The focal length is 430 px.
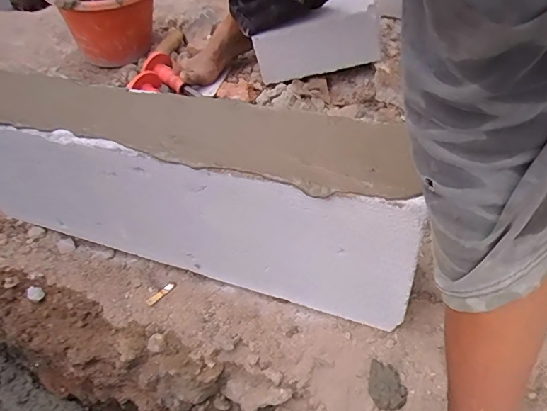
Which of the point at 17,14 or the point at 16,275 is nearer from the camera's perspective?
the point at 16,275

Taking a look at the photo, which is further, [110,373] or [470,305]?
[110,373]

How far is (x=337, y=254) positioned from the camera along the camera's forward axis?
0.404 meters

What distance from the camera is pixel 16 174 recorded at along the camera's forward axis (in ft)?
1.687

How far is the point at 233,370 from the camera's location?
499mm

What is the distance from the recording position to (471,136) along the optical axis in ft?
0.806

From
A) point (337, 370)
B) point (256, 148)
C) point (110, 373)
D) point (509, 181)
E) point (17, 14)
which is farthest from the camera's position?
point (17, 14)

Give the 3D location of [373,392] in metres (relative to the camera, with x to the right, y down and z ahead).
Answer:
(0.102, 0.193, 0.447)

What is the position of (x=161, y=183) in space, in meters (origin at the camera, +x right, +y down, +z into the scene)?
(-0.112, -0.022, 0.425)

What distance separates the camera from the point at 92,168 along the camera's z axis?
1.461 ft

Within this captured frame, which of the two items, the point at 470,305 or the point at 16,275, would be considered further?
the point at 16,275

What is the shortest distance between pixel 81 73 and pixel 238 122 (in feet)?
2.187

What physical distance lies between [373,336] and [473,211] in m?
0.249

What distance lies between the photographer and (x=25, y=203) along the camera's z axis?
56.8 cm

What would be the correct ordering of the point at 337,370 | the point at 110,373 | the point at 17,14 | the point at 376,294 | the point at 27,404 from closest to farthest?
the point at 376,294
the point at 337,370
the point at 110,373
the point at 27,404
the point at 17,14

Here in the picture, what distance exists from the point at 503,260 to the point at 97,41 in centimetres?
84.7

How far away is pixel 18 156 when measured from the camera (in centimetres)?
48.0

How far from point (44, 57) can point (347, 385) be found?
915 millimetres

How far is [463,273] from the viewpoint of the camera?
279 millimetres

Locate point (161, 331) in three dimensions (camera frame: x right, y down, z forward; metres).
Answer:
(-0.134, 0.150, 0.508)

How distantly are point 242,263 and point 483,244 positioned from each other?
0.273 meters

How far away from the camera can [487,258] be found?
0.265m

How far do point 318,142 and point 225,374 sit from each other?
0.958 feet
